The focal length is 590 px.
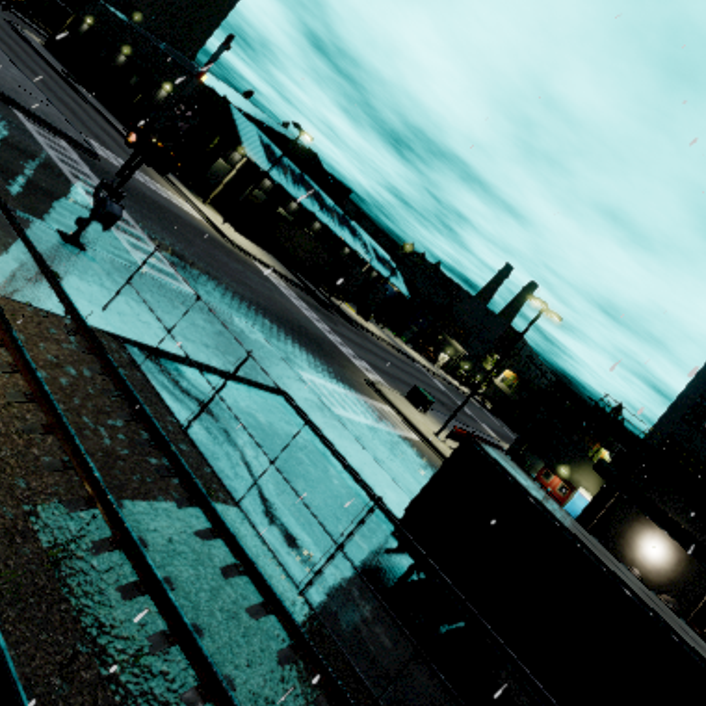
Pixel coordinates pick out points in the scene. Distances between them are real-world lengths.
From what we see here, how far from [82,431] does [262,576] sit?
3649 millimetres

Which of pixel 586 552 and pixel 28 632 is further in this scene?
pixel 586 552

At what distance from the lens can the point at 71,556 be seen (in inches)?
296

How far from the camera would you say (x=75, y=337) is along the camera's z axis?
42.0 feet

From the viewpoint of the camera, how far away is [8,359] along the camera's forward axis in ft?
33.9

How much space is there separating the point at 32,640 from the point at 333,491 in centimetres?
1117

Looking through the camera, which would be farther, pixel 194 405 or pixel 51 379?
pixel 194 405

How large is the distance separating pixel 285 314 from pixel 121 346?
67.6 ft

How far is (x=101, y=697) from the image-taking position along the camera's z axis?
22.0 ft

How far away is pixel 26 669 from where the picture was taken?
20.5 feet

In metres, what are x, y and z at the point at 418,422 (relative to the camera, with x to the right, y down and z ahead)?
(3.99, 3.87, 35.02)

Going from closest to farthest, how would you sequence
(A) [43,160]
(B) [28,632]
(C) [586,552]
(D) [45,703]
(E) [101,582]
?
(D) [45,703], (B) [28,632], (E) [101,582], (C) [586,552], (A) [43,160]

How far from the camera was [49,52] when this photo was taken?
214ft

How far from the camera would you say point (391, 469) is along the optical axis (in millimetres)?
22991

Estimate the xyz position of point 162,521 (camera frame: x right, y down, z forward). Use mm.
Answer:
(-2807, 2461, 9688)

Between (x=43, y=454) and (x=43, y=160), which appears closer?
(x=43, y=454)

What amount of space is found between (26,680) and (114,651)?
118 centimetres

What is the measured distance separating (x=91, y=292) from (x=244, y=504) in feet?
22.9

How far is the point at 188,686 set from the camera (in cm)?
745

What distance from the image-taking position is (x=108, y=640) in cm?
733

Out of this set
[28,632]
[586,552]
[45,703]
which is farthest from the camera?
[586,552]

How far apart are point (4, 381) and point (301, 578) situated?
5986 mm

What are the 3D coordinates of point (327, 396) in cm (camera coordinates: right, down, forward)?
(-92, 168, 2547)
